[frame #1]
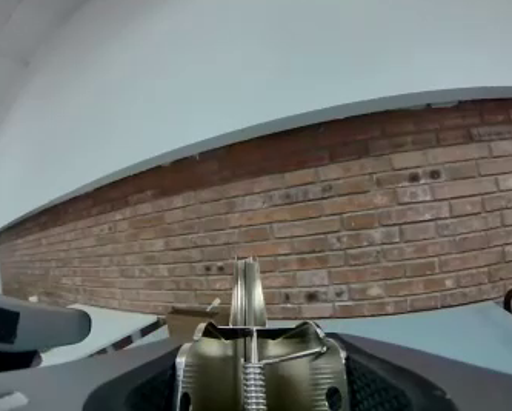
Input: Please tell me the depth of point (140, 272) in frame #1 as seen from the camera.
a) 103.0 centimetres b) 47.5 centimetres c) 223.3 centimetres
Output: a) 103.0 centimetres
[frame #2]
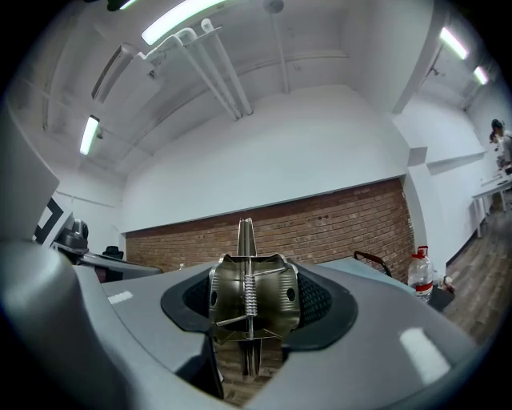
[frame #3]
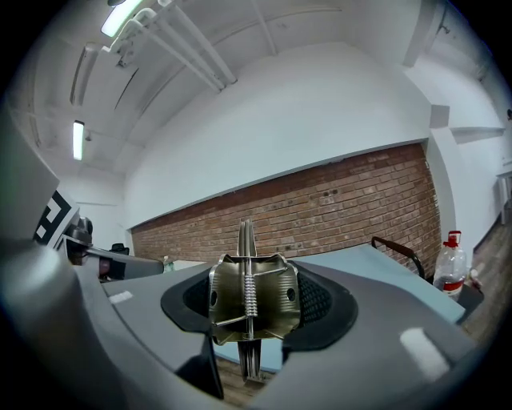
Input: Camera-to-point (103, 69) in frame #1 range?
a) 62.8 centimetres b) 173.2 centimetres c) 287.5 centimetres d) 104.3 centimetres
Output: d) 104.3 centimetres
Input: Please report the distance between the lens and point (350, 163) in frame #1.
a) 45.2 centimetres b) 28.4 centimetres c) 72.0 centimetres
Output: c) 72.0 centimetres
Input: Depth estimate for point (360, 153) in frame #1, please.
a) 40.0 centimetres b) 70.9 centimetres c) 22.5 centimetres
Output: b) 70.9 centimetres
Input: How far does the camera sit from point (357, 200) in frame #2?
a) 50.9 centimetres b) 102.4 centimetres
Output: b) 102.4 centimetres
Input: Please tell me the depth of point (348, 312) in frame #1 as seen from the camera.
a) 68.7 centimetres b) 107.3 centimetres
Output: a) 68.7 centimetres
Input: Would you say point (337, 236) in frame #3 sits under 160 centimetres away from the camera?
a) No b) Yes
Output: b) Yes
